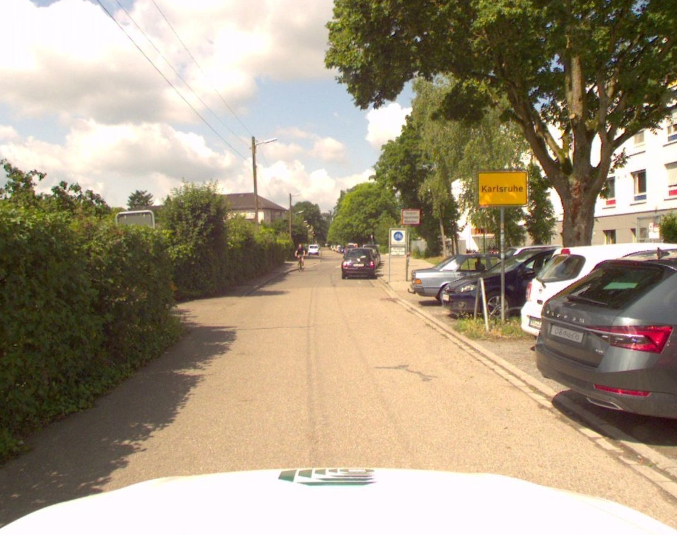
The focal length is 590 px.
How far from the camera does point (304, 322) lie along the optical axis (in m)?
12.3

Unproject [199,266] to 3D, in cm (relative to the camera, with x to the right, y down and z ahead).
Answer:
(-435, -4, 1811)

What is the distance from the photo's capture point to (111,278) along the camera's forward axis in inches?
290

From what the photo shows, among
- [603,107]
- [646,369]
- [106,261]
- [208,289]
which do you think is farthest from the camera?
[208,289]

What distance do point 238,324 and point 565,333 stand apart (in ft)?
26.4

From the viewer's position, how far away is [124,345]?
284 inches

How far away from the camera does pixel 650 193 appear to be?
3266cm

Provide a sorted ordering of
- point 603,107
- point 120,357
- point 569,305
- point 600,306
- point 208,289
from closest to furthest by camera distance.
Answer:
point 600,306 → point 569,305 → point 120,357 → point 603,107 → point 208,289

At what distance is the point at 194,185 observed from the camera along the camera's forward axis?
18121 millimetres

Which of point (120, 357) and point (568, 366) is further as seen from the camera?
point (120, 357)

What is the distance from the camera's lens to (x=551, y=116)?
14.2m

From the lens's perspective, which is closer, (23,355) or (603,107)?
(23,355)

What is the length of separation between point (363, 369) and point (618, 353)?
11.7 feet

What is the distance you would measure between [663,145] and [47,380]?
33373mm

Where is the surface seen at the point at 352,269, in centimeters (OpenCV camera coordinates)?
(62, 4, 2833)

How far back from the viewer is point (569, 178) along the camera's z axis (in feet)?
34.6

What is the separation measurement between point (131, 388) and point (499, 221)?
21.8 meters

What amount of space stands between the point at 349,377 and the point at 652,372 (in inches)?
138

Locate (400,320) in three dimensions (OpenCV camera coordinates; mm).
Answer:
(1306, 1104, 12645)

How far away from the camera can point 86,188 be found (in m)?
12.4

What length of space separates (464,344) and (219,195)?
10878 mm

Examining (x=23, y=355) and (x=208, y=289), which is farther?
(x=208, y=289)

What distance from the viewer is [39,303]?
16.6ft
